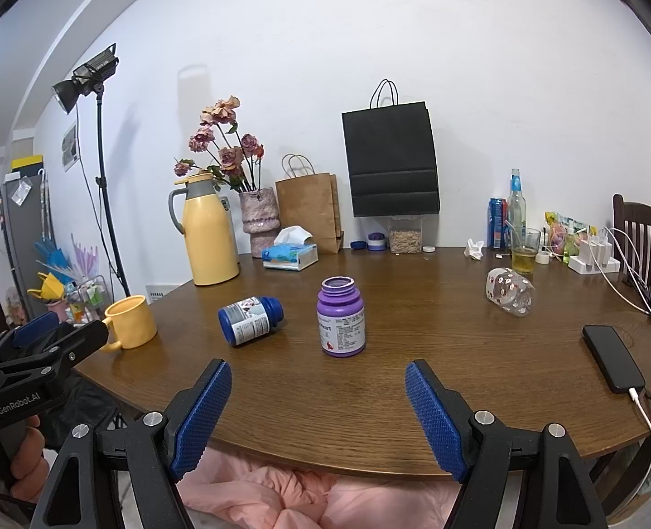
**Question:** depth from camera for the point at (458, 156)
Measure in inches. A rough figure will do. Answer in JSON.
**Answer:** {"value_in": 31}

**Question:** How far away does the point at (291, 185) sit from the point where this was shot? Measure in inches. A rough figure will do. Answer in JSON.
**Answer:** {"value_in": 36}

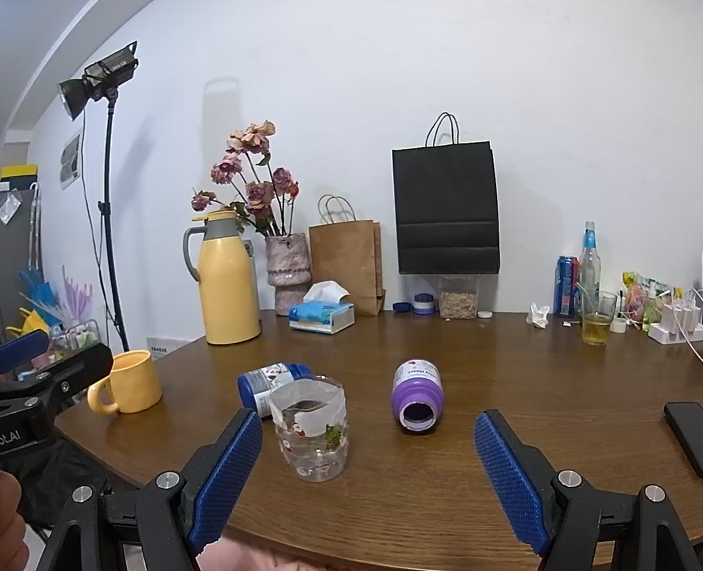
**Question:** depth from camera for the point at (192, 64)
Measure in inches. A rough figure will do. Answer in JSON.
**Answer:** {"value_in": 42}

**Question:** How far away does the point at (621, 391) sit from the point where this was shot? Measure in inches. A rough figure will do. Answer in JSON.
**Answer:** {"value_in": 14}

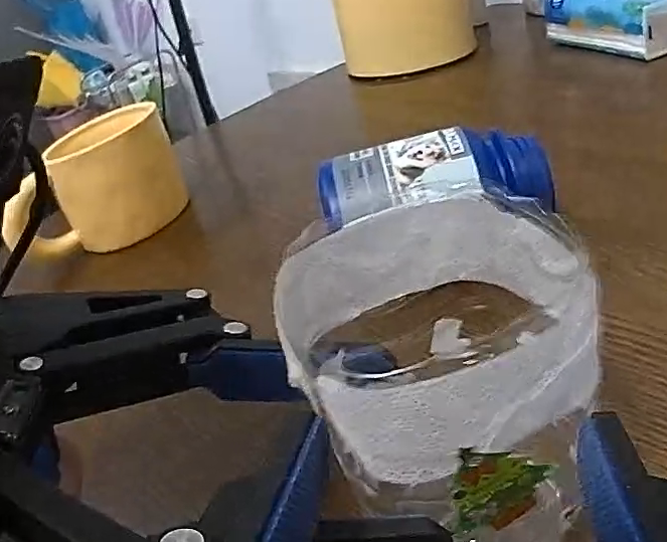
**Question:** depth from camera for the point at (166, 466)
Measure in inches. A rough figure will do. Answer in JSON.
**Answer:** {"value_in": 9}

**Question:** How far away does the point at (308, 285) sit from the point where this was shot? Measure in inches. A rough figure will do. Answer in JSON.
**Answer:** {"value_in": 6}

